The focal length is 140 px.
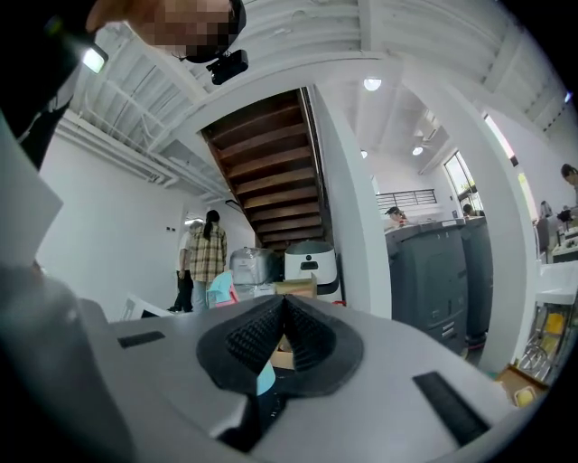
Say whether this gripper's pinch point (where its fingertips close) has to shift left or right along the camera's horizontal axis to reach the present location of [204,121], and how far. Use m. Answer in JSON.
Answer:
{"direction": "left", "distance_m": 0.896}

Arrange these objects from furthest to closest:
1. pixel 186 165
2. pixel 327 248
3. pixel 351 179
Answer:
pixel 186 165
pixel 327 248
pixel 351 179

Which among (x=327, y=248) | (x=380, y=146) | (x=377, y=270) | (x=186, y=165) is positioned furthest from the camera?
(x=380, y=146)

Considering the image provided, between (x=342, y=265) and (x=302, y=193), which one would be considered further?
(x=302, y=193)

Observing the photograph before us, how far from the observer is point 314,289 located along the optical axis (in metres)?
1.043

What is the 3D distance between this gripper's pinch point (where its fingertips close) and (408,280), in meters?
0.820

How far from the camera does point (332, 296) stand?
112.1 centimetres

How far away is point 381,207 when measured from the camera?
547.5 cm

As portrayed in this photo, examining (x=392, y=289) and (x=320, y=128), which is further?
(x=320, y=128)

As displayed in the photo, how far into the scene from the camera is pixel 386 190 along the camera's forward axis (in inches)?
206.22

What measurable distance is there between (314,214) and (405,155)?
6854 mm

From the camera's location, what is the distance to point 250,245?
161.90 inches

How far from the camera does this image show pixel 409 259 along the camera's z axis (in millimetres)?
569

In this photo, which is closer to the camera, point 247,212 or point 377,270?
point 377,270

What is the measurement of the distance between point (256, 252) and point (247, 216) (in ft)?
2.908

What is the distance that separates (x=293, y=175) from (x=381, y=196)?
18.911 ft

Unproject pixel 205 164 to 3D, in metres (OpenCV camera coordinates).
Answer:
(-1.459, -1.133, 2.027)

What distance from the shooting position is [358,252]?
2.170 ft

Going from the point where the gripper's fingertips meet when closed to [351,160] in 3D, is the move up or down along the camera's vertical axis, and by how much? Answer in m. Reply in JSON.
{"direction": "up", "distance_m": 0.401}

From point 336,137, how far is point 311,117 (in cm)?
103.1

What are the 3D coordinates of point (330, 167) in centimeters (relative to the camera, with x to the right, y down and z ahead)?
(42.5, -62.0, 127.7)

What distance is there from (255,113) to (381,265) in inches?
71.14

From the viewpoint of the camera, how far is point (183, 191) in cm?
231.3

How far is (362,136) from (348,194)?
19.964ft

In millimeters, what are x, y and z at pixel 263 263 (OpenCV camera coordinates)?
(-305, 410, 1568)

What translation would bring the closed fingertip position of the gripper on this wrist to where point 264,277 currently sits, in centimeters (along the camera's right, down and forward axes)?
(-28.3, 50.8, 141.3)

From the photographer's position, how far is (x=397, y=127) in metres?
3.736
